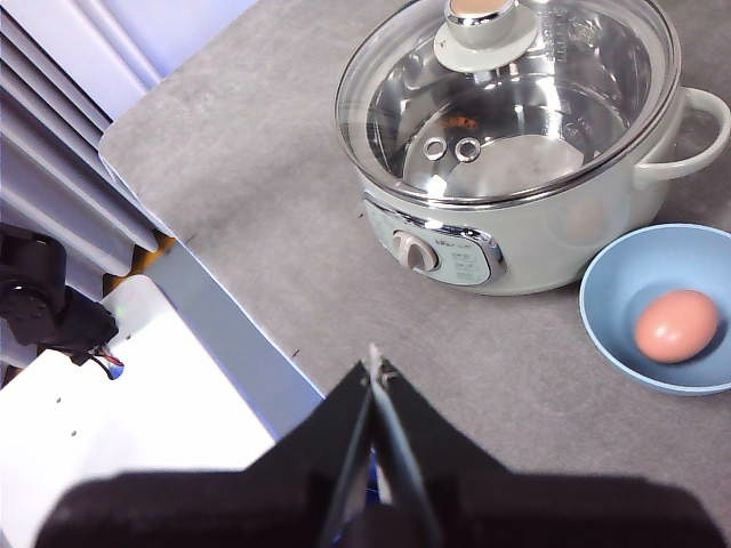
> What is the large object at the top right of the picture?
An electric cooking pot
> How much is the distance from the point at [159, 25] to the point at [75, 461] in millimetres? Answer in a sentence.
A straight line from the point at [159, 25] to the point at [75, 461] would be 1187 mm long.
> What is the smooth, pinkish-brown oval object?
An egg
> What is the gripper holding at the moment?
Nothing
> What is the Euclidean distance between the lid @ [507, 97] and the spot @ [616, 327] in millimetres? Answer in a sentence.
The direct distance between the lid @ [507, 97] and the spot @ [616, 327] works out to 218 mm.
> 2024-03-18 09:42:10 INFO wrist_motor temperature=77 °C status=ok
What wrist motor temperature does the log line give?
77 °C
